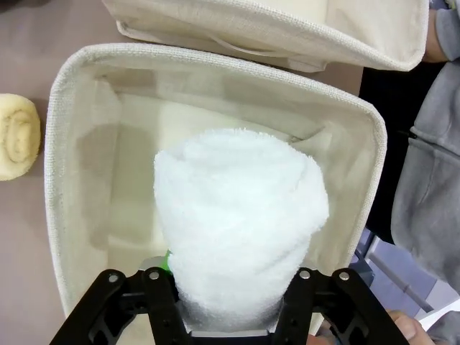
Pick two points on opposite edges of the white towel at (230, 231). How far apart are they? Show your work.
Actual size ~ 6.3 cm
Opposite edges: (168, 244), (328, 211)
Apparent size = sqrt((328 - 168)**2 + (244 - 211)**2) = 163 px
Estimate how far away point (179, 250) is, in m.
0.09
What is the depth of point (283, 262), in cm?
9.3
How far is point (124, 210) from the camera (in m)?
0.26
